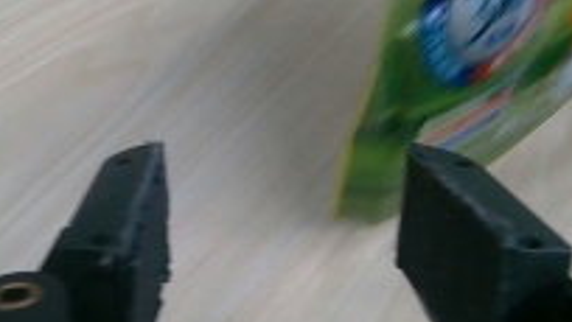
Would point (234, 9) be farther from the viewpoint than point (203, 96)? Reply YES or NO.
YES
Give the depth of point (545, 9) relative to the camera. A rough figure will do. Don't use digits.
Eighteen centimetres
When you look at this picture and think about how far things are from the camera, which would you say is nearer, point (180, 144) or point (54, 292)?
Point (54, 292)
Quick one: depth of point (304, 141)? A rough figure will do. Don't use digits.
Twenty-four centimetres
